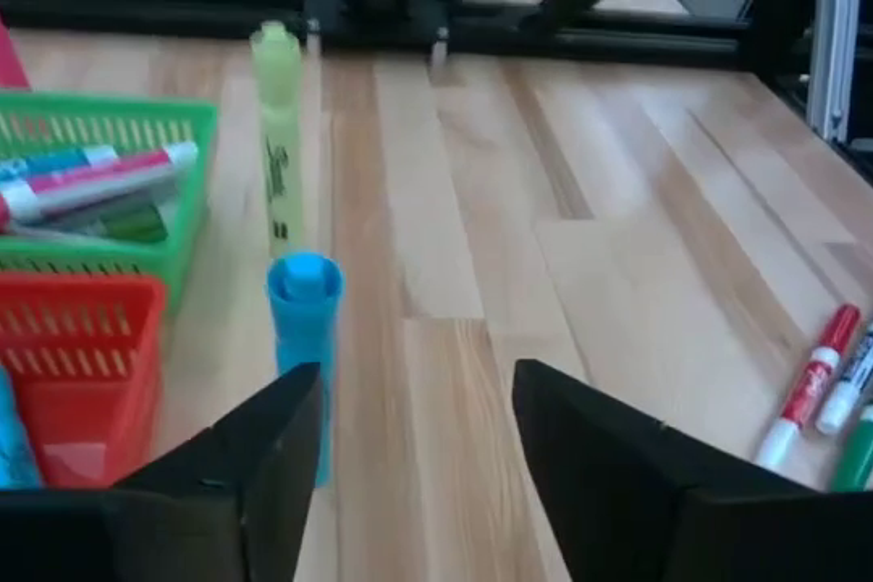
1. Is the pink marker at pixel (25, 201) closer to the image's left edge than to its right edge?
yes
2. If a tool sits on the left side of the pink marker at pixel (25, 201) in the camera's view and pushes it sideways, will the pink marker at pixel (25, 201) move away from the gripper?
no
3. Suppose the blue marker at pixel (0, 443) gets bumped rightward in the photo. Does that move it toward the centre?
yes
